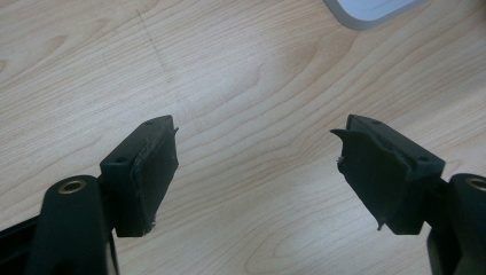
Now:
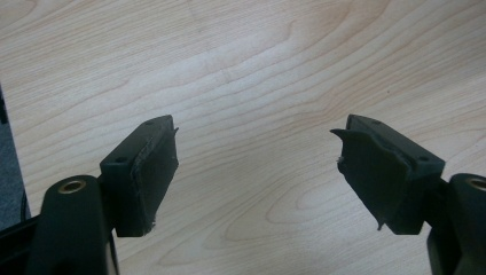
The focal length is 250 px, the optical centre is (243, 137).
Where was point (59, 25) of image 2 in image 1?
[29, 85]
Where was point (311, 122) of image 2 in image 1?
[284, 167]
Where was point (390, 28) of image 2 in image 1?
[357, 65]
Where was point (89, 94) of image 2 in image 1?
[63, 153]
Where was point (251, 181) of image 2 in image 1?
[228, 232]
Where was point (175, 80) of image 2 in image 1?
hidden
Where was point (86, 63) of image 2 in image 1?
[58, 122]
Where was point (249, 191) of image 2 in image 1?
[226, 243]
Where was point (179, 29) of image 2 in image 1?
[149, 80]
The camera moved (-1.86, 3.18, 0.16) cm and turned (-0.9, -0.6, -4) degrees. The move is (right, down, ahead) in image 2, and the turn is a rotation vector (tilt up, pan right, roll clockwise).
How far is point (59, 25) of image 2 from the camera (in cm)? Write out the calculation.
Match in image 1: (29, 85)
Lens distortion: small
With the camera's turn undone = (29, 85) rotated by (0.9, 0.6, 4) degrees = (37, 67)
Shift in y = 67 − 25 = 42 px
Pixels from centre = 67 − 137 = -70 px
Depth = (focal length × move down − pixels from centre × move ahead) ÷ shift = (250 × 3.18 − (-70) × 0.16) ÷ 42 = (795 − (-11.2)) ÷ 42 = 806.2 ÷ 42 = 19.2 cm
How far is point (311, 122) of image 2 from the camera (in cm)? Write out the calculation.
Match in image 1: (284, 167)
Lens distortion: small
With the camera's turn undone = (284, 167) rotated by (0.9, 0.6, 4) degrees = (285, 166)
Shift in y = 166 − 122 = 44 px
Pixels from centre = 166 − 137 = 29 px
Depth = (focal length × move down − pixels from centre × move ahead) ÷ shift = (250 × 3.18 − 29 × 0.16) ÷ 44 = (795 − 4.64) ÷ 44 = 790.36 ÷ 44 = 18.0 cm
